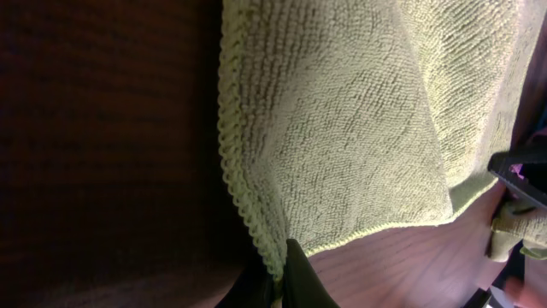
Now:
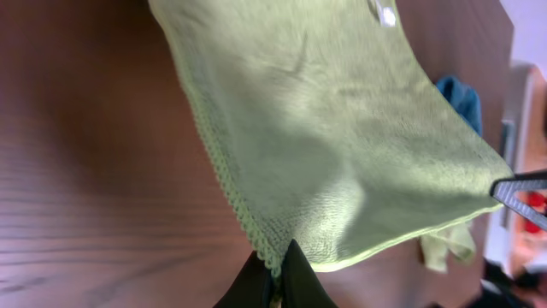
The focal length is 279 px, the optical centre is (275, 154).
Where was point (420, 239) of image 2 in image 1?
[495, 229]
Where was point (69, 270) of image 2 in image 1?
out of view
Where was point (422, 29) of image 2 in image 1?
out of view
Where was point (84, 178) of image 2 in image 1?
[111, 288]
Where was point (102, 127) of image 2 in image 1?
[149, 152]
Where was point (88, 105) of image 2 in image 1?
[107, 93]
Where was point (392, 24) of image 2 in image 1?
out of view
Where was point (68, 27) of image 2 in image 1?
out of view
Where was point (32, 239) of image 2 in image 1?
out of view
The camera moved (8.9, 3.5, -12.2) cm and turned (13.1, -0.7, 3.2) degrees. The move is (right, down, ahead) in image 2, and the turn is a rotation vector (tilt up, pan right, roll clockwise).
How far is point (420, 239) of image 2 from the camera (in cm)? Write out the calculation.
Match in image 1: (495, 229)
Lens distortion: small
Corrected for the turn = (495, 229) rotated by (-13.1, 0.7, -3.2) degrees = (527, 290)
Parallax in x = 527 - 420 = 107 px
Pixels from centre = 527 - 275 = 252 px
Depth = (focal length × move right - pixels from centre × move ahead) / parallax = (279 × 8.9 - 252 × (-12.2)) / 107 = (2483.1 - (-3074.4)) / 107 = 5557.5 / 107 = 51.9 cm
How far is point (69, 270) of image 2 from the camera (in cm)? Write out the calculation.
Match in image 1: out of view, so can't triangulate
Depth ≈ 18.1 cm
